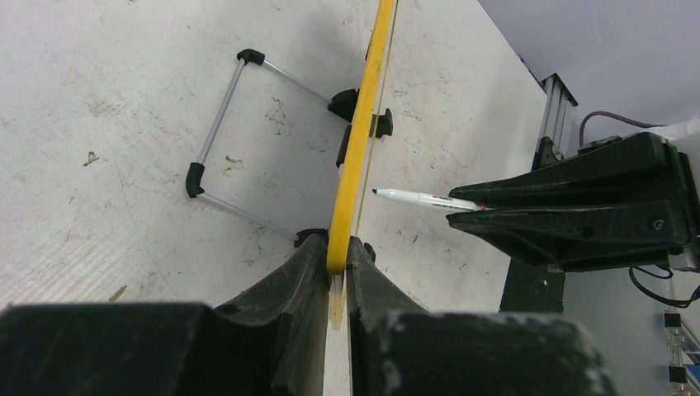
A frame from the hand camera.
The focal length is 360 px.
pixel x=309, y=21 compared to pixel x=452, y=101, nearer	pixel x=309, y=21
pixel x=304, y=333 depth value (cm)	7.2
pixel x=612, y=91 depth (cm)	72.8
pixel x=74, y=169 z-depth (cm)	23.0
viewer distance to pixel x=513, y=180 (cm)	23.7
depth of pixel x=636, y=203 (cm)	21.1
